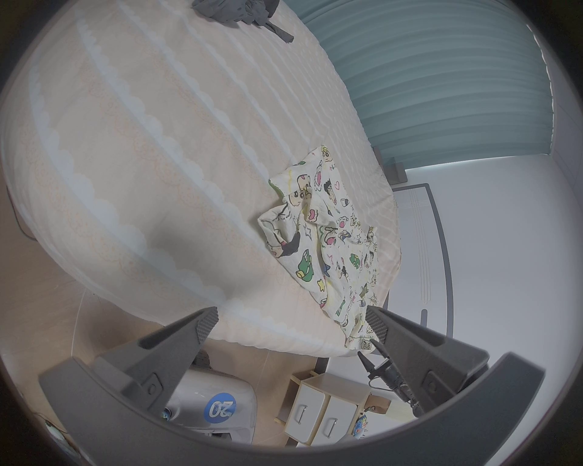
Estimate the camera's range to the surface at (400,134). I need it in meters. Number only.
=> 1.206
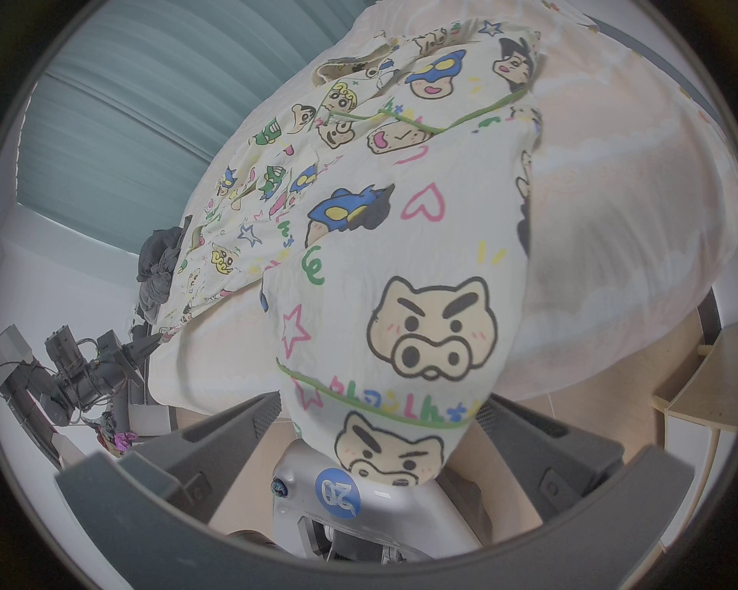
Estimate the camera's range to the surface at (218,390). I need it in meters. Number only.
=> 0.190
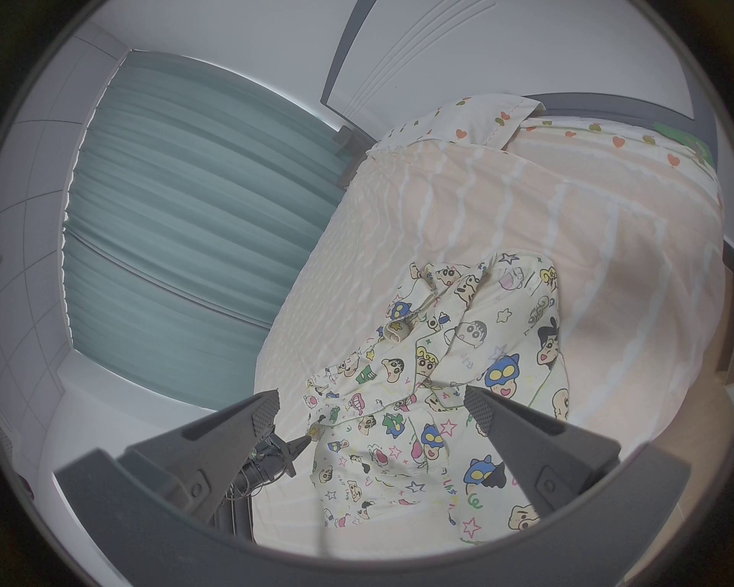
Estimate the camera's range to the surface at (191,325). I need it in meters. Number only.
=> 1.423
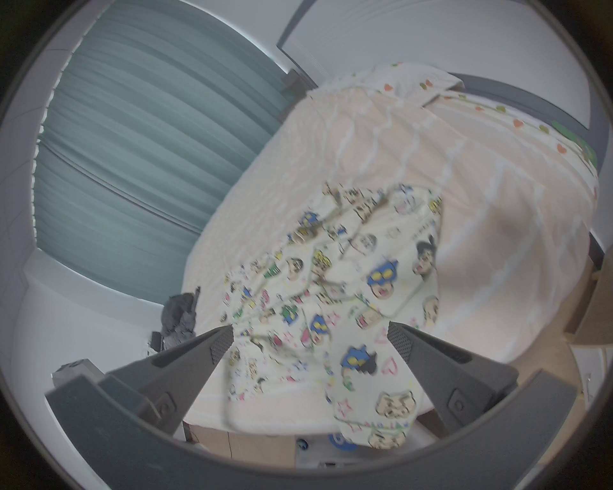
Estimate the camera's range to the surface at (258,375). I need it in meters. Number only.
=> 0.295
